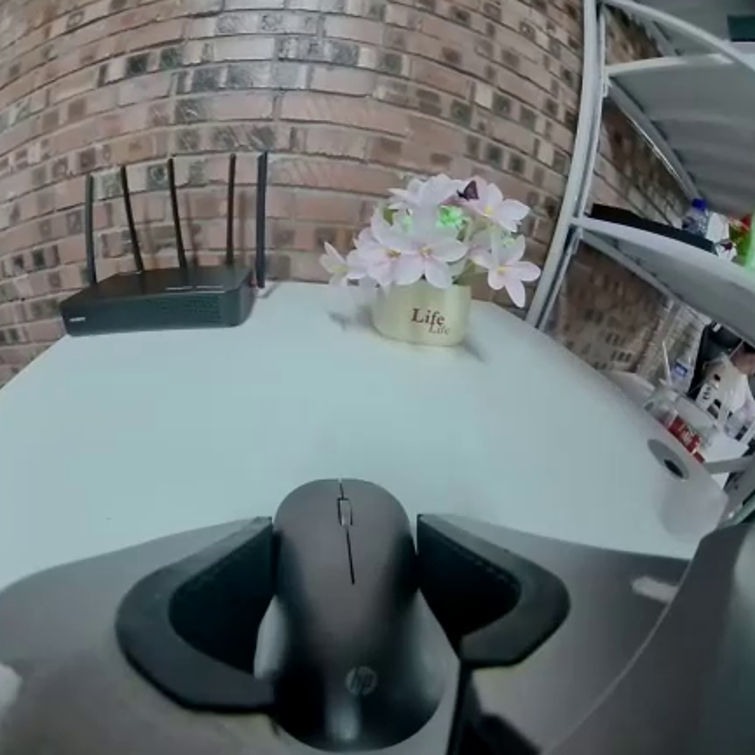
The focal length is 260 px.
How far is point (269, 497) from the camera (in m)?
0.132
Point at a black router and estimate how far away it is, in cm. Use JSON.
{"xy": [187, 297], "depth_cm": 26.6}
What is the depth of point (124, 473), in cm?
12.7
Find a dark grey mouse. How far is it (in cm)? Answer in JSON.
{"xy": [361, 569], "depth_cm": 8.0}
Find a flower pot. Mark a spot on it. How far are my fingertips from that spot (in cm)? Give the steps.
Where the fingertips would meet: at (359, 509), depth: about 11.0 cm
Flower pot: at (419, 312), depth: about 28.9 cm
Ahead = object depth - fingertip depth = 28.9 - 11.0 = 17.9 cm
Right of the fingertips: about 8.1 cm
Down from the fingertips: about -14.0 cm
Distance = sqrt(ahead^2 + right^2 + down^2) = sqrt(17.9^2 + 8.1^2 + (-14.0)^2) = 24.1 cm
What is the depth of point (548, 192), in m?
0.441
